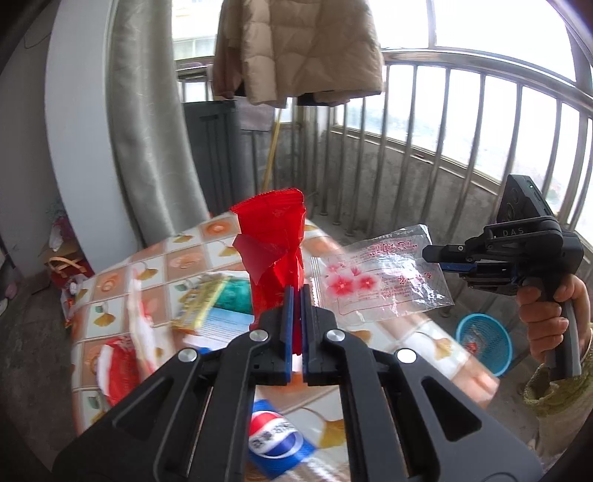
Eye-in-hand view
Query: How far back from the spot at (x=477, y=318) is the spot at (x=294, y=164) along the optical axis?
Result: 45.6 inches
Query: In this picture, how far from the camera is the spot at (x=128, y=233)?
Result: 29.2 inches
Query: what's the gap in depth from the spot at (x=489, y=269) to the spot at (x=322, y=97)
Result: 25.9 inches
Query: Distance from camera to the spot at (x=340, y=61) minus distance to the spot at (x=259, y=259): what is it?
Result: 17.5 inches
